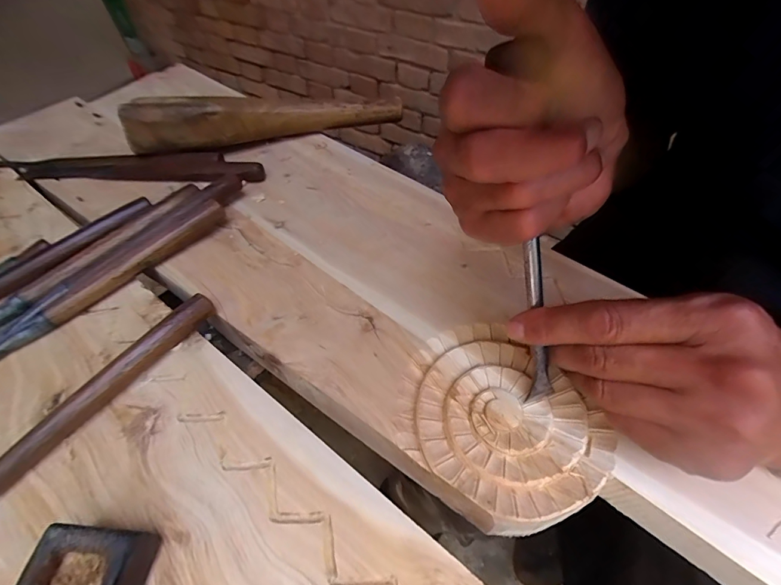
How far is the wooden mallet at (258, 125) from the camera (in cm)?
41.3
